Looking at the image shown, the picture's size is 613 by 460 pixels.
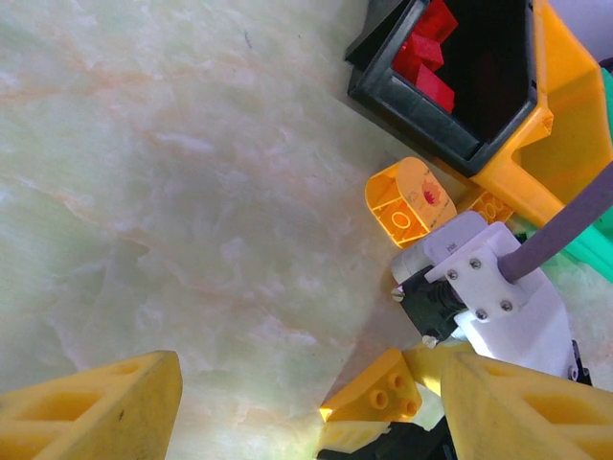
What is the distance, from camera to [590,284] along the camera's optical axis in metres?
0.419

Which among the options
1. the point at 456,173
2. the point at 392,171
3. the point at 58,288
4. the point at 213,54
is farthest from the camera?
the point at 456,173

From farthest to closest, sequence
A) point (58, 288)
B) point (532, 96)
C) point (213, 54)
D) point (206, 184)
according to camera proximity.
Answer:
point (532, 96)
point (213, 54)
point (206, 184)
point (58, 288)

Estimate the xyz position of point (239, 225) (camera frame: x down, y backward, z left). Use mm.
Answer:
(-2, -206, 36)

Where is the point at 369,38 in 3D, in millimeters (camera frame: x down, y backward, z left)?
(-133, -260, -44)

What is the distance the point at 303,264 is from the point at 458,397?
0.141 meters

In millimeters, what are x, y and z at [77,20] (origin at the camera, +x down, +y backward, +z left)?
(-104, -186, 114)

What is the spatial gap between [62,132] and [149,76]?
0.055m

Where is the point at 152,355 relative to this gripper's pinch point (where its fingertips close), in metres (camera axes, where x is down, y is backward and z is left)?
(-0.001, 0.009, 0.036)

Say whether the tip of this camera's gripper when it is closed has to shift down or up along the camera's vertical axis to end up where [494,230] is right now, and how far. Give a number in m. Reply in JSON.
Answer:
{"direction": "up", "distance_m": 0.029}

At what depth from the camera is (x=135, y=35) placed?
200mm

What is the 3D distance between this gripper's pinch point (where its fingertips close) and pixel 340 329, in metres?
0.134

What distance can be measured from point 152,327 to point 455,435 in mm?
133

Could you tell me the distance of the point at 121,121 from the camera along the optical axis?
0.185m

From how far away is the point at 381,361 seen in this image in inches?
8.94

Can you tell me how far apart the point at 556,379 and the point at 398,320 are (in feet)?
0.588

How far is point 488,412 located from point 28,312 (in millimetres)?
163

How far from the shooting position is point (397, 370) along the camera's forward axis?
214 mm

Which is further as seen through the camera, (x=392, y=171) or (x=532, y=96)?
(x=532, y=96)

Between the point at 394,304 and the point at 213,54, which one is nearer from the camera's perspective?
the point at 213,54

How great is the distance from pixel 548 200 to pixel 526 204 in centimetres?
2.2

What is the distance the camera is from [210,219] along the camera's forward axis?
197mm

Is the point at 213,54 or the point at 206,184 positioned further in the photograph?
the point at 213,54

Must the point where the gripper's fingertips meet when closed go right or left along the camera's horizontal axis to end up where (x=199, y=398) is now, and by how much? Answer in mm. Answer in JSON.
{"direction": "left", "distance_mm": 51}

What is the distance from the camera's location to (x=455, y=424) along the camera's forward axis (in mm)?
88

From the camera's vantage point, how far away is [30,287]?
0.149 m

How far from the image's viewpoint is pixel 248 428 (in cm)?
18.2
